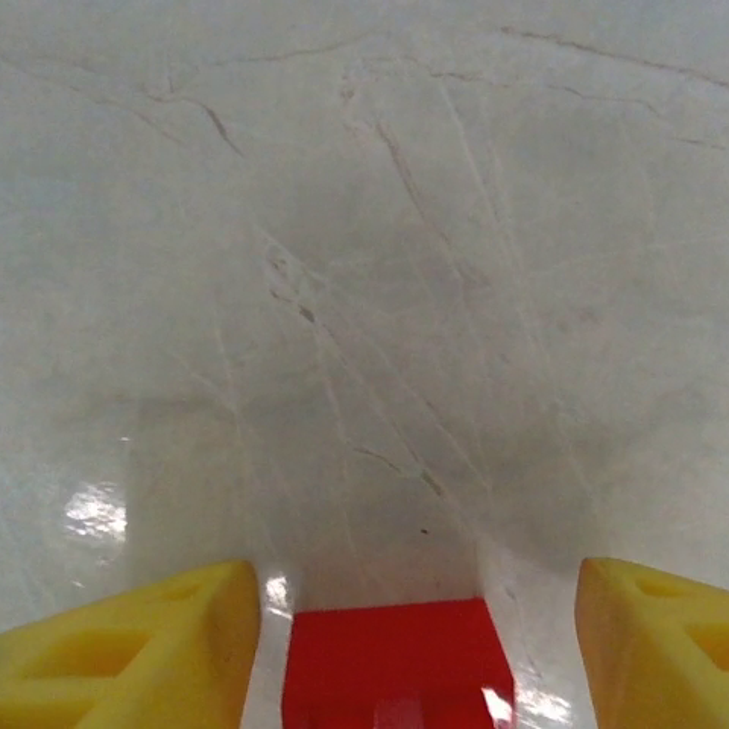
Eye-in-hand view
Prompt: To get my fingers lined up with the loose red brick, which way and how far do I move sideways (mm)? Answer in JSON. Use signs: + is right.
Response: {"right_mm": -3}

